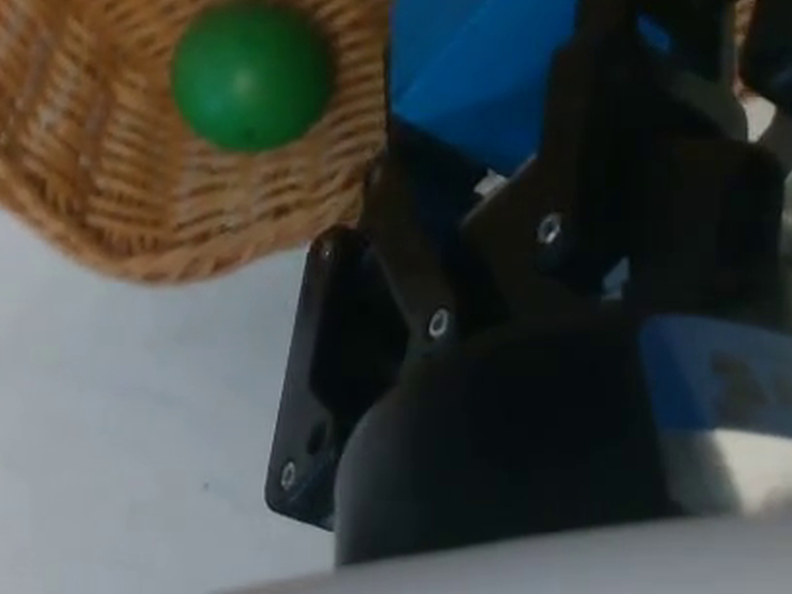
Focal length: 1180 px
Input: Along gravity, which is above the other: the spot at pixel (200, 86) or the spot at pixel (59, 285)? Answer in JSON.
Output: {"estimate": "spot at pixel (200, 86)"}
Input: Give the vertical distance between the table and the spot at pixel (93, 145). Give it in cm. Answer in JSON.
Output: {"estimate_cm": 4}
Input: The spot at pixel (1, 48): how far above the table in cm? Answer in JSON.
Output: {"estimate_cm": 4}
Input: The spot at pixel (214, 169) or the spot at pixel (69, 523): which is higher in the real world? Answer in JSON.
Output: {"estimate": "spot at pixel (214, 169)"}
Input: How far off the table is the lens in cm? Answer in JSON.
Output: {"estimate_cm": 30}
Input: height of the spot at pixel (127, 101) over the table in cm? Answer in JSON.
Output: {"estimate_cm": 2}
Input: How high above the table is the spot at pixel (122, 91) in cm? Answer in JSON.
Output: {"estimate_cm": 2}
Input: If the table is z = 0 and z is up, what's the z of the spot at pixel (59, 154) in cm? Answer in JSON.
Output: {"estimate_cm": 5}
